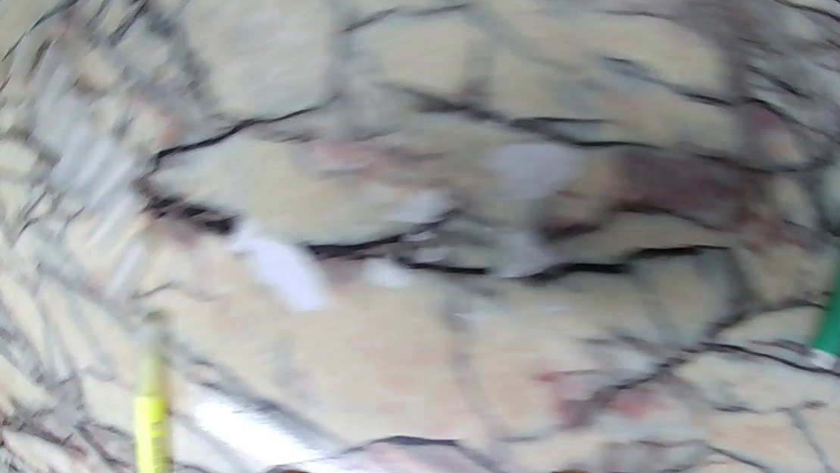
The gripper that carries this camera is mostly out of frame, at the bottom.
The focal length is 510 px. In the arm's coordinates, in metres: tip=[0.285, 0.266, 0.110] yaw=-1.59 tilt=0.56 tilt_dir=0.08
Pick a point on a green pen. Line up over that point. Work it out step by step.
Green pen: at (829, 340)
Where the gripper would land: (459, 350)
Error right in the image ≈ 0.179 m
Error up in the image ≈ -0.009 m
Image right, in the arm's axes = (cos(yaw), sin(yaw)) = (cos(-1.59), sin(-1.59)) = (-0.019, -1.000)
Image up, in the arm's axes = (-sin(yaw), cos(yaw)) = (1.000, -0.019)
Move = error right × image right + error up × image up = 0.179 × (-0.019, -1.000) + (-0.009) × (1.000, -0.019) = (-0.012, -0.179) m
Goal = tip + move = (0.285, 0.266) + (-0.012, -0.179) = (0.273, 0.087) m
Length of the move = √((-0.012)² + (-0.179)²) = 0.179 m
Lined up before the move (within 0.02 m)? 0.179 ≥ 0.02, so no
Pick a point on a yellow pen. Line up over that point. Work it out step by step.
Yellow pen: at (153, 434)
Where the gripper would land: (459, 350)
Error right in the image ≈ -0.145 m
Error up in the image ≈ -0.051 m
Image right, in the arm's axes = (cos(yaw), sin(yaw)) = (cos(-1.59), sin(-1.59)) = (-0.019, -1.000)
Image up, in the arm's axes = (-sin(yaw), cos(yaw)) = (1.000, -0.019)
Move = error right × image right + error up × image up = -0.145 × (-0.019, -1.000) + (-0.051) × (1.000, -0.019) = (-0.048, 0.146) m
Goal = tip + move = (0.285, 0.266) + (-0.048, 0.146) = (0.237, 0.412) m
Length of the move = √((-0.048)² + 0.146²) = 0.154 m
Lined up before the move (within 0.02 m)? 0.154 ≥ 0.02, so no
